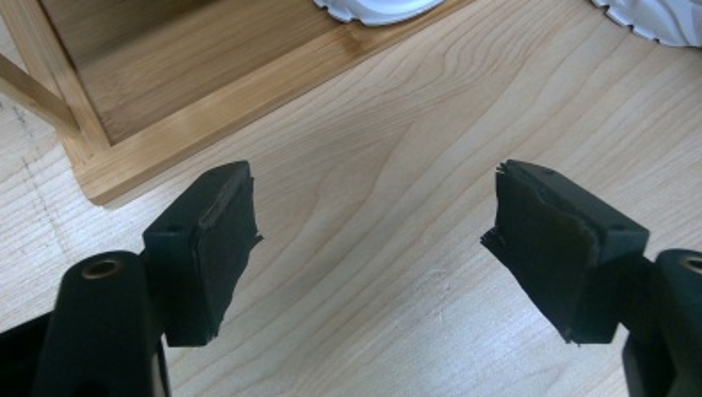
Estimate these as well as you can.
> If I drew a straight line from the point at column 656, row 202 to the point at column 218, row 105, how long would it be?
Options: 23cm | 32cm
23cm
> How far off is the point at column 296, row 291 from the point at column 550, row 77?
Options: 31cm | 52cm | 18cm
18cm
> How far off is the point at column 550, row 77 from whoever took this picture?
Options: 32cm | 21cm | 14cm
21cm
